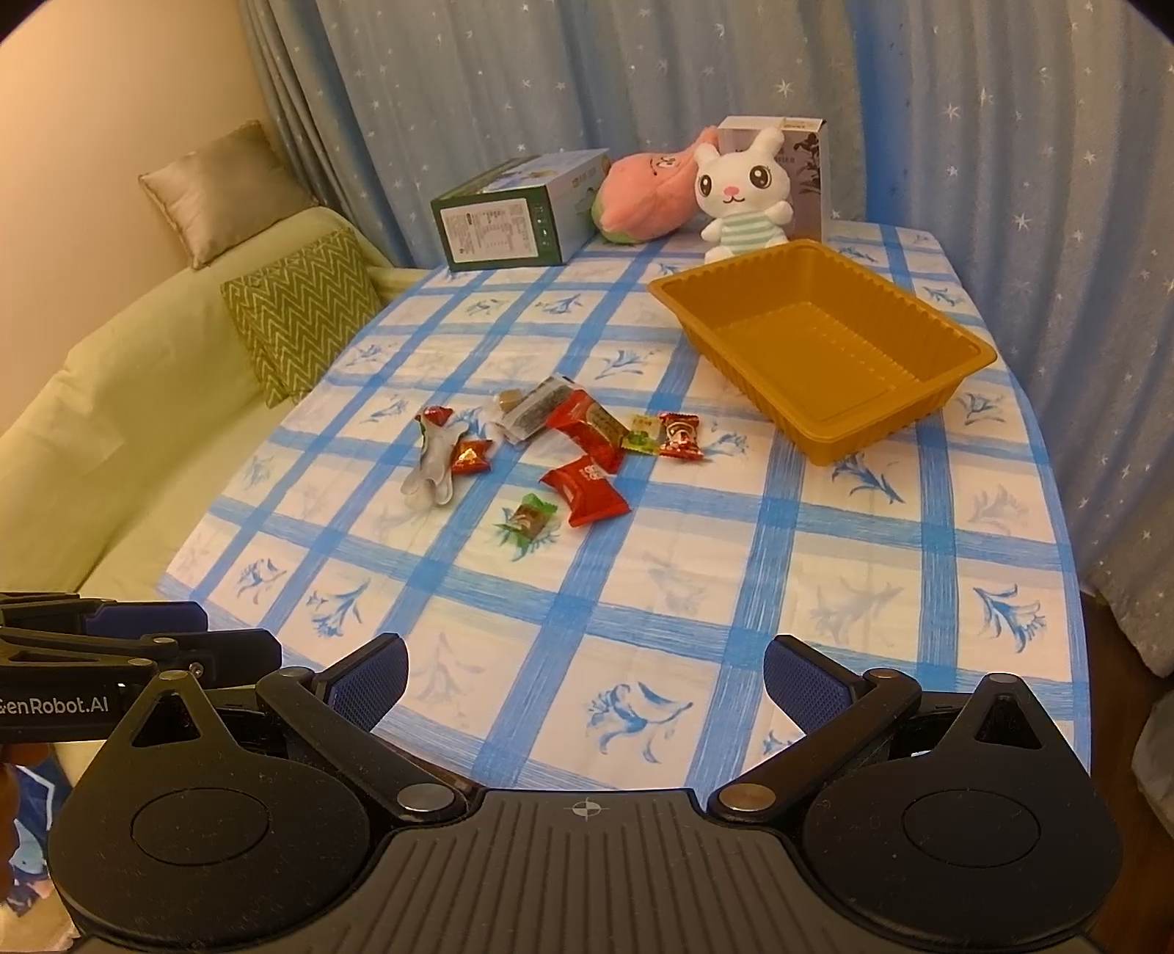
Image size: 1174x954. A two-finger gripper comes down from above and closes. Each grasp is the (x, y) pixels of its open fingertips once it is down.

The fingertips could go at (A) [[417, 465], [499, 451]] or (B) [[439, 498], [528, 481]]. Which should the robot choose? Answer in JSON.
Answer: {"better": "A", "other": "slips"}

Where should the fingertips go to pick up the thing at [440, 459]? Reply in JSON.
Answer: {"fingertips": [[417, 456], [497, 447]]}

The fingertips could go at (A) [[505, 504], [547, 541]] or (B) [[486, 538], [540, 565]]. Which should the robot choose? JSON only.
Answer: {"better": "A", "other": "misses"}

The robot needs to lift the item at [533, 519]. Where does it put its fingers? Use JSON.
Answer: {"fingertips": [[507, 506], [558, 531]]}

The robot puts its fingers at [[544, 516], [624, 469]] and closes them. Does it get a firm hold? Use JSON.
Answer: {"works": true}

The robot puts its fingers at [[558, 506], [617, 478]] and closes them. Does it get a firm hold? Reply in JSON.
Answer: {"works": true}

